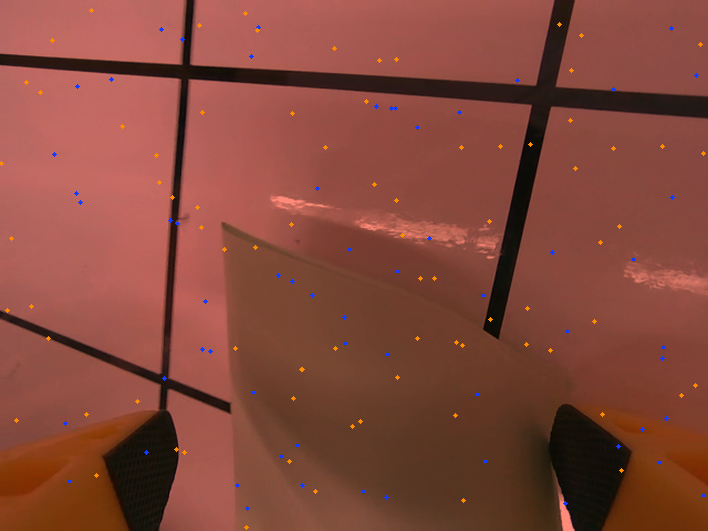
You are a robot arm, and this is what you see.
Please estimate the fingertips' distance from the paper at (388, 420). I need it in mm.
25
